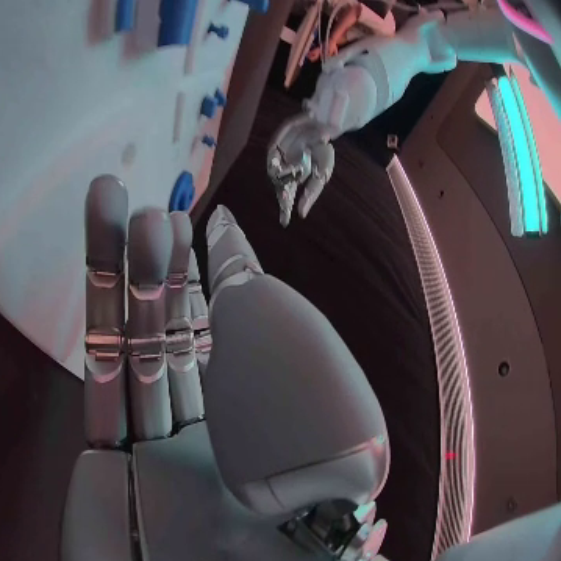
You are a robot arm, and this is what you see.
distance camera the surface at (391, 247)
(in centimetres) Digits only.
170.4
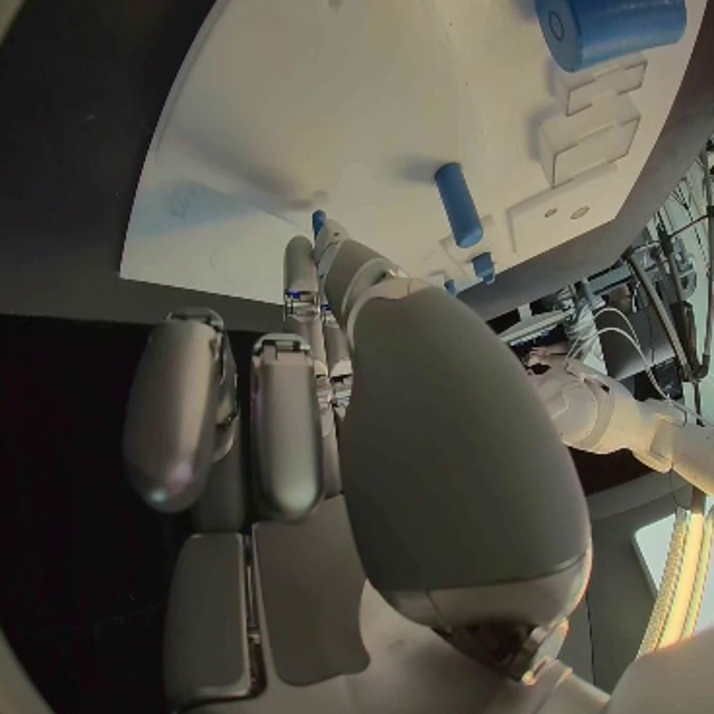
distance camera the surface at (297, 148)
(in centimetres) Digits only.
11.0
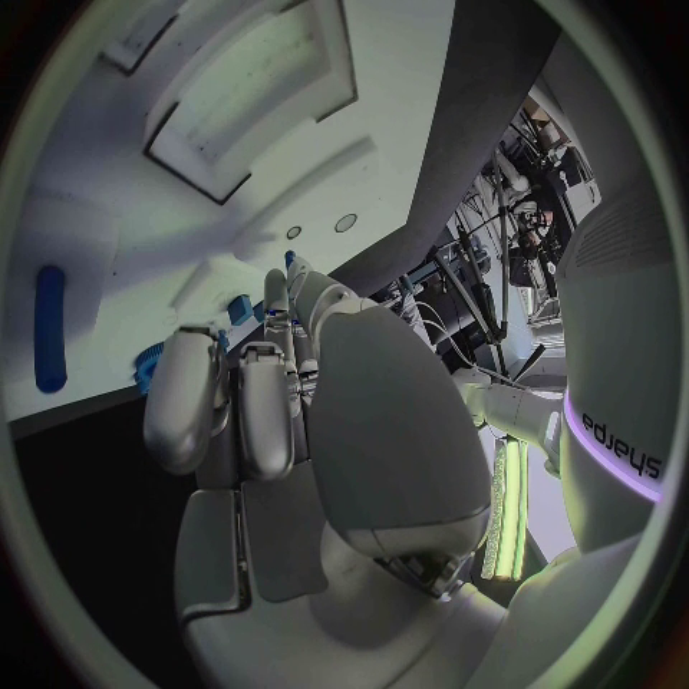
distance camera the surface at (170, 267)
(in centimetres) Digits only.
9.3
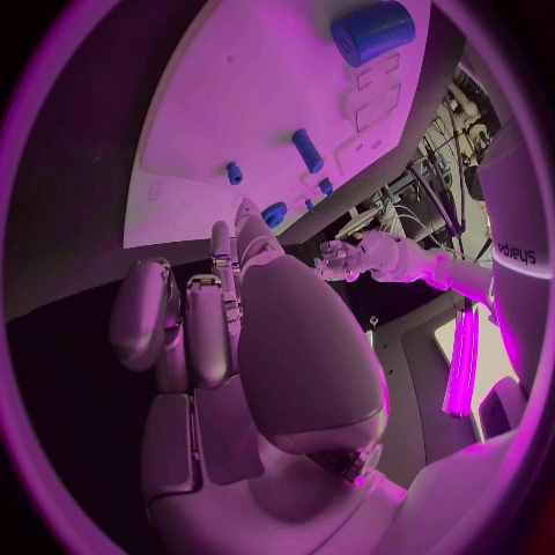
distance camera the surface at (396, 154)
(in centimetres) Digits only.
30.6
